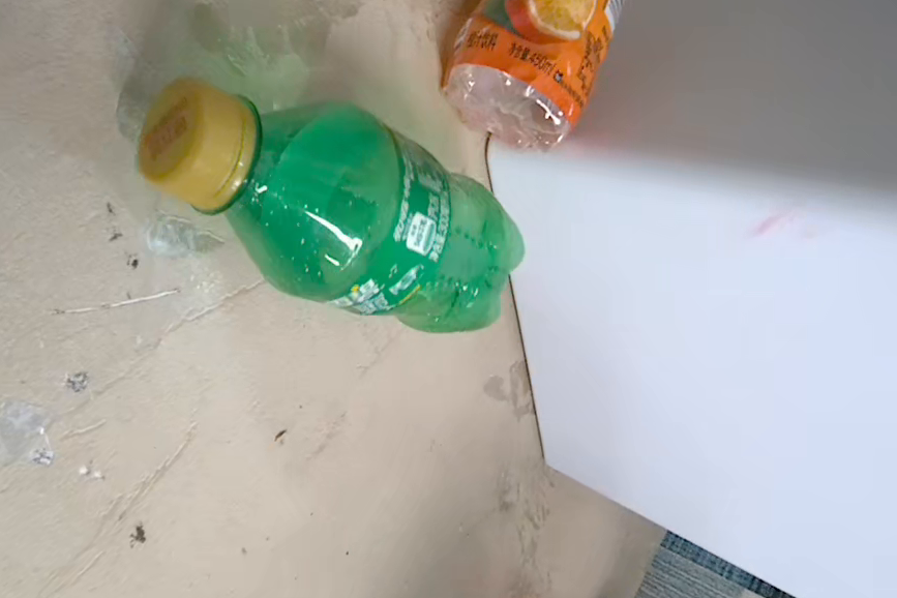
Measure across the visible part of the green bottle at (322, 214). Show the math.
True span ≈ 5.7 cm
Opposite edges: (276, 287), (381, 123)
Apparent span = √((381 - 276)² + (287 - 123)²) = 195 px
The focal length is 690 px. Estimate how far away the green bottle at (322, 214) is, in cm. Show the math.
Depth = focal length × true span / apparent span = 690 × 5.7 / 195 = 20.2 cm
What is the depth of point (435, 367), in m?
0.366
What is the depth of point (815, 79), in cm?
29.7
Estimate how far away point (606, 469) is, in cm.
45.5
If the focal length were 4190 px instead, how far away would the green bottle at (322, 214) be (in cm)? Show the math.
Depth = focal length × true span / apparent span = 4190 × 5.7 / 195 = 122.5 cm
